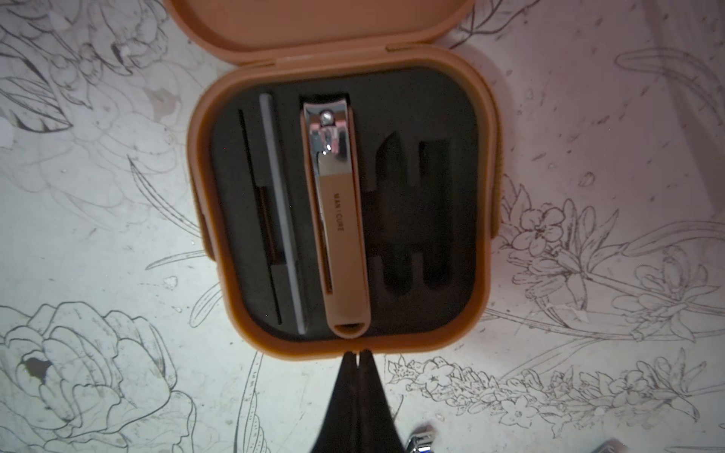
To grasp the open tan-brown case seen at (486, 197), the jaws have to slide right.
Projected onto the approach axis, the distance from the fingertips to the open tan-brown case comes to 2.7 cm.
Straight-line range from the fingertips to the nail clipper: 5.2 cm.
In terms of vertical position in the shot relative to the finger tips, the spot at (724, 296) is further up.
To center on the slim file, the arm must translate left.
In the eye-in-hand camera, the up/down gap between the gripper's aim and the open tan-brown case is 5.3 cm up.
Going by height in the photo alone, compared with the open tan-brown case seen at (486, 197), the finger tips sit lower.
